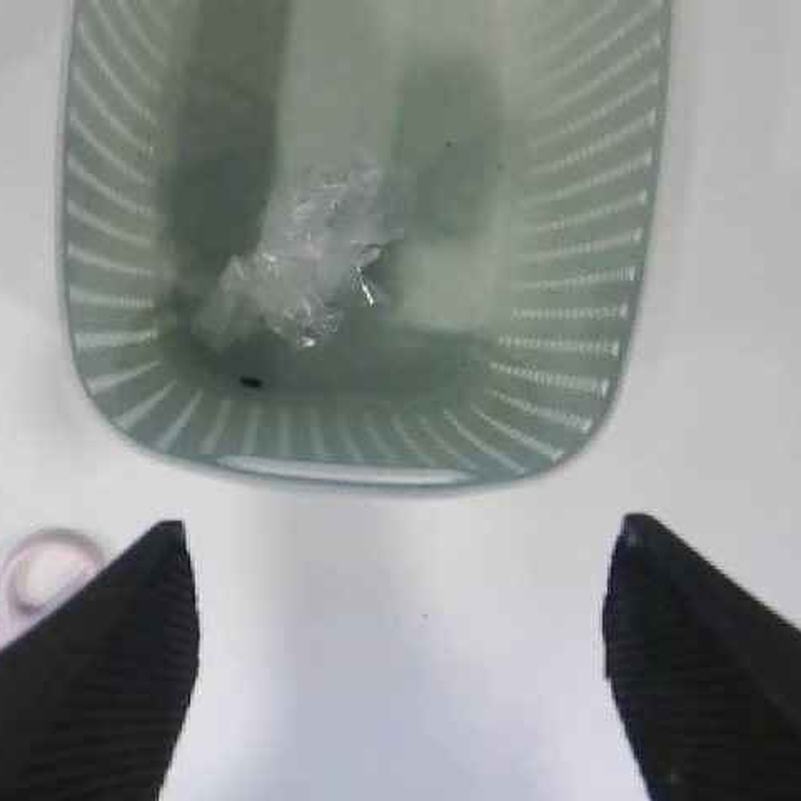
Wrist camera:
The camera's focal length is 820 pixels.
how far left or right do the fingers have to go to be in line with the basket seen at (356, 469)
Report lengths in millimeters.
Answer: 11 to the left
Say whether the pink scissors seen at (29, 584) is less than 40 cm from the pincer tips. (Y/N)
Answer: Y
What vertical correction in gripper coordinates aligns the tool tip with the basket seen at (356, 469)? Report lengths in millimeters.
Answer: 50 down
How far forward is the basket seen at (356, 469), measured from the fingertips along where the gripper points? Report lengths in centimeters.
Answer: 10.2
